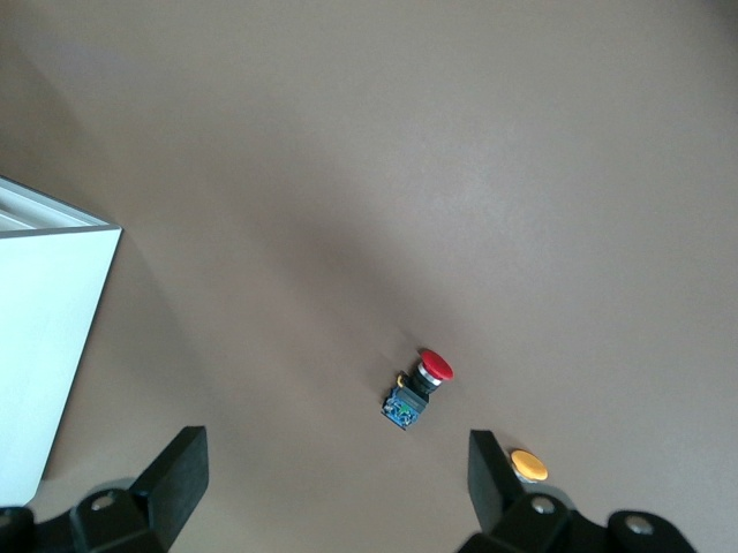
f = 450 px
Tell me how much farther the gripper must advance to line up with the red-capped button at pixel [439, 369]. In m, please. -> Close to 0.27 m.
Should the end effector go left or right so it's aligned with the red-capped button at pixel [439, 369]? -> That's right.
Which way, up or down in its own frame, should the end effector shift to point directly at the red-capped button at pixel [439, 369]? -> Go down.
